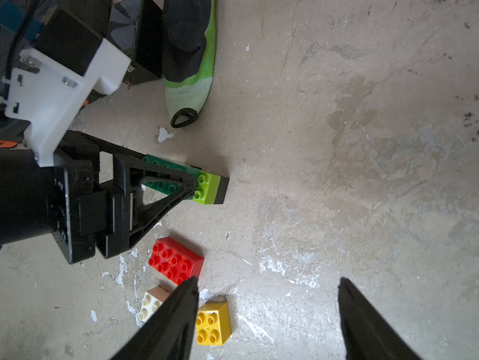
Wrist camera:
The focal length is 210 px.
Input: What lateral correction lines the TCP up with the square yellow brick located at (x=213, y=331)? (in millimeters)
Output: From here, 53 millimeters left.
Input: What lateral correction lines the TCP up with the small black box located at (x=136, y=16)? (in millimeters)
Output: From here, 179 millimeters left.
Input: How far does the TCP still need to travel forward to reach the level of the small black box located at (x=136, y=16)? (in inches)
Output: Around 11.3 inches to go.
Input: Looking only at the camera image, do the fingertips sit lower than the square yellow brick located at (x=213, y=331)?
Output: No.
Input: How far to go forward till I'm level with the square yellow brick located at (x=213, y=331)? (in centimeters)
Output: I'd say 6.7 centimeters.
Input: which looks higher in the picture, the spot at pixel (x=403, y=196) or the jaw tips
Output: The spot at pixel (x=403, y=196) is higher in the picture.
